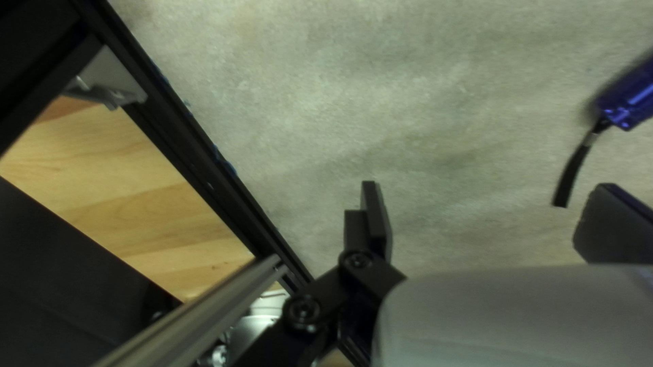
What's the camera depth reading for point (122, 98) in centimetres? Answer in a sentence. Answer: From where the picture was taken, point (122, 98) is about 17.3 centimetres away.
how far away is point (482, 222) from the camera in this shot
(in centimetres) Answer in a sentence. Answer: Relative to the camera, point (482, 222) sits at a depth of 29.1 centimetres.
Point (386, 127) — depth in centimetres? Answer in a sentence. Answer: The camera is separated from point (386, 127) by 22.0 centimetres.
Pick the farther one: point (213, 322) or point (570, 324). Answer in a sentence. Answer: Depth comparison of point (213, 322) and point (570, 324): the farther is point (213, 322).
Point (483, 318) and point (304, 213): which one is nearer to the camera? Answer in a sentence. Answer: Checking point (483, 318) against point (304, 213), the one with less depth is point (483, 318).
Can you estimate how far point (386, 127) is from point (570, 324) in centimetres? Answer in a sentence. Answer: Taking depth into account, point (570, 324) and point (386, 127) are 16.4 centimetres apart.
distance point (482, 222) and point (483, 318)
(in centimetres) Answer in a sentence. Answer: As the crow flies, point (482, 222) to point (483, 318) is 24.1 centimetres.
